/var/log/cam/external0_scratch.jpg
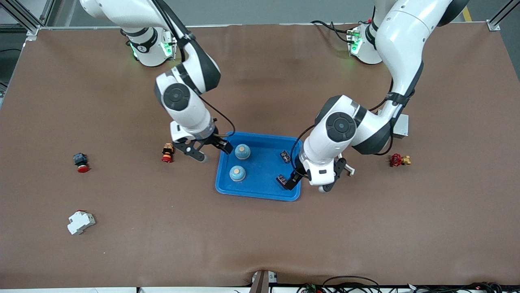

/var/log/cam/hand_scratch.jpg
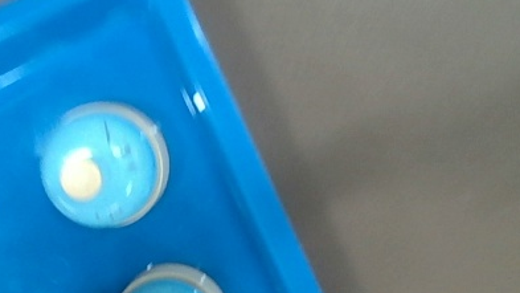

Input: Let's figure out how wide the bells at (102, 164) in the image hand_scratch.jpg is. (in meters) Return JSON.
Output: {"answer_m": 0.062}
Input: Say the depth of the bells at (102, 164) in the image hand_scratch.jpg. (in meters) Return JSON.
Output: {"answer_m": 0.243}
